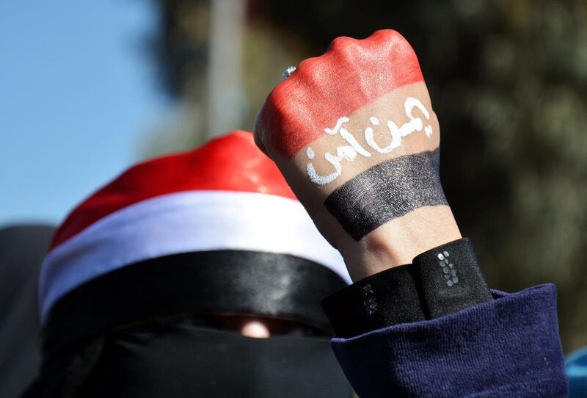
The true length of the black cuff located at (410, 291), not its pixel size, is 3 inches.
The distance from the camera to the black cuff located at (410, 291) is 25 inches.
